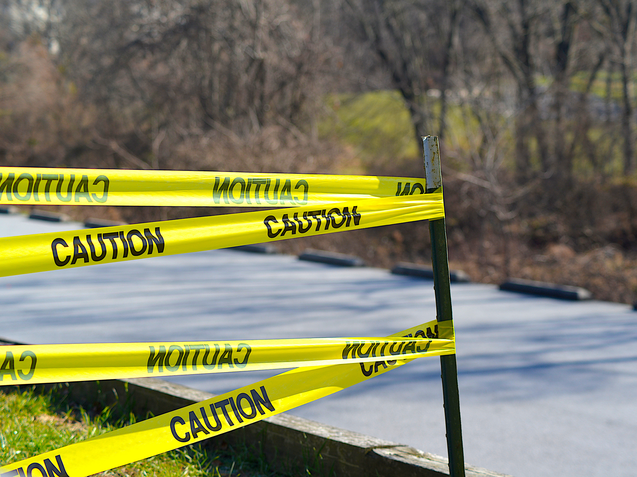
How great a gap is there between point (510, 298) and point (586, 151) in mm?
9148

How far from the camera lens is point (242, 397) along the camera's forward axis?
7.43ft

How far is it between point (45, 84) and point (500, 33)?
1878 cm

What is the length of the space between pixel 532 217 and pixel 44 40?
3185 centimetres

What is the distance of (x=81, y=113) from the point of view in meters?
21.9

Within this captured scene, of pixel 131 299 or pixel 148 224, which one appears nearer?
pixel 148 224

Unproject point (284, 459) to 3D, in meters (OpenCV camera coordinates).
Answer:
(-0.17, 1.13, 2.86)

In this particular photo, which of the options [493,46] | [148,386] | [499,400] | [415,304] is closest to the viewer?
[148,386]

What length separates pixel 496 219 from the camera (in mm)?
12426

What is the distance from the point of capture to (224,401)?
7.37 feet

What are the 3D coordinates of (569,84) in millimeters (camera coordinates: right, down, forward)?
(6935, -4269, 15314)

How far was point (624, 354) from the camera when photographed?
16.5 ft

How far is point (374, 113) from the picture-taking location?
917 inches

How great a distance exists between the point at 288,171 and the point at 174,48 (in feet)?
22.9

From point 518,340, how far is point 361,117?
18.9m

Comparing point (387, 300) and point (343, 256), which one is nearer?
point (387, 300)

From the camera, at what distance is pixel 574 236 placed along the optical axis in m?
13.4

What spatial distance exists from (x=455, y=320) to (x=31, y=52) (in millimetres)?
28318

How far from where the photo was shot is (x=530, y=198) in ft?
45.0

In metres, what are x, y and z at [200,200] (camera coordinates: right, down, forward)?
(-0.46, -0.15, 2.19)

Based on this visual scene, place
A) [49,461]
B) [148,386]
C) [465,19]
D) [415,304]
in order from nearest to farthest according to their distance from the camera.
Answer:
[49,461] < [148,386] < [415,304] < [465,19]

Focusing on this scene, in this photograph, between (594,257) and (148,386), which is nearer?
(148,386)

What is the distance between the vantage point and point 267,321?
6049mm
